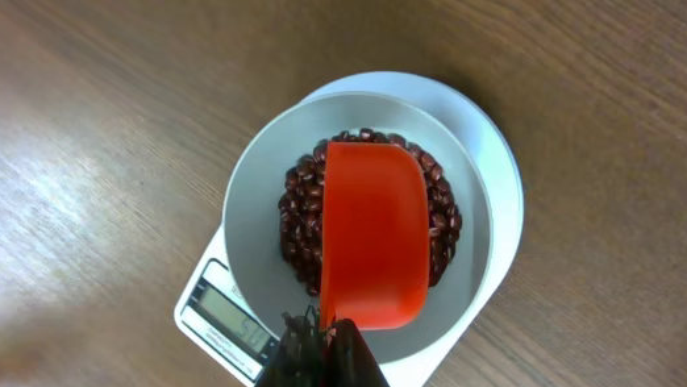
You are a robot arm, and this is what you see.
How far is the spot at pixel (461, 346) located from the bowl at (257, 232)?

about 142 millimetres

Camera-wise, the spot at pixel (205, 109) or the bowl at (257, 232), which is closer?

the bowl at (257, 232)

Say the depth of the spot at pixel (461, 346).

about 260 millimetres

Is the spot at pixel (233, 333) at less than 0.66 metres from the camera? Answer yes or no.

yes

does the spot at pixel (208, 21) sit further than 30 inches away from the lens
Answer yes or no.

no

